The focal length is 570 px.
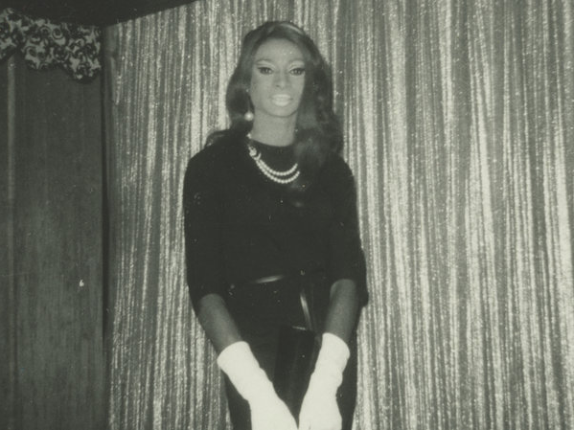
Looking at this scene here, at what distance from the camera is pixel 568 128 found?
2003 mm

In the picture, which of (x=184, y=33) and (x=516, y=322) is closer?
(x=516, y=322)

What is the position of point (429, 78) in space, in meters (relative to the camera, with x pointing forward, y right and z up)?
(2.31, 0.58, 0.56)

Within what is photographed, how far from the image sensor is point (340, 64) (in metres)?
2.52

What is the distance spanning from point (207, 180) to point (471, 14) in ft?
4.36

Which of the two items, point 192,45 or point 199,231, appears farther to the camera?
point 192,45

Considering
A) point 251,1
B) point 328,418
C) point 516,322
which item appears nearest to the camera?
point 328,418

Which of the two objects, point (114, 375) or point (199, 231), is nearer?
point (199, 231)

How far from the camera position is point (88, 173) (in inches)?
133

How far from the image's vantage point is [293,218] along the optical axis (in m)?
1.62

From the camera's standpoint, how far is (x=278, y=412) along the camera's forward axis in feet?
4.42

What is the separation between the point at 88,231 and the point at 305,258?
84.3 inches

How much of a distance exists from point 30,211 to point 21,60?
0.83m

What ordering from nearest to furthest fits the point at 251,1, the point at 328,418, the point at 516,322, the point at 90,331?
the point at 328,418 < the point at 516,322 < the point at 251,1 < the point at 90,331

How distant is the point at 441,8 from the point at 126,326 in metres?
2.24

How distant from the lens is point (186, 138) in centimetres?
301

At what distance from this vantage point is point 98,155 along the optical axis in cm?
341

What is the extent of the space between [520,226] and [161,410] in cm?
201

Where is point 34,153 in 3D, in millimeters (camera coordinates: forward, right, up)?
(3244, -1395, 339)

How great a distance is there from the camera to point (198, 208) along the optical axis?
5.06ft

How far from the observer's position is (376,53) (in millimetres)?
2440

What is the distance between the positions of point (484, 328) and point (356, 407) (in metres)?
0.66

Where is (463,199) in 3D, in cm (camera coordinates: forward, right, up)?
(223, 69, 6)
